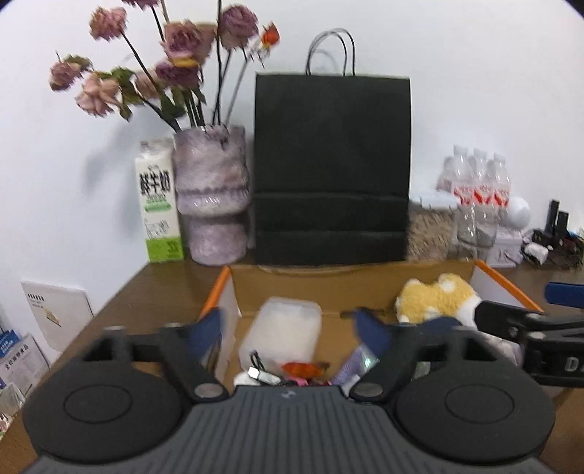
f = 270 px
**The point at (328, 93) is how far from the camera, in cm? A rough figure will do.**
38 cm.

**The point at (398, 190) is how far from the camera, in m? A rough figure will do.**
0.42 m.

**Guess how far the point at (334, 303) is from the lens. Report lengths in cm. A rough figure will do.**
33 cm.

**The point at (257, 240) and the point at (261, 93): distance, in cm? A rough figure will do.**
24 cm.

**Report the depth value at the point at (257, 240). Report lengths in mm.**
458 mm.

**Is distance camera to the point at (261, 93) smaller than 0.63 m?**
Yes.

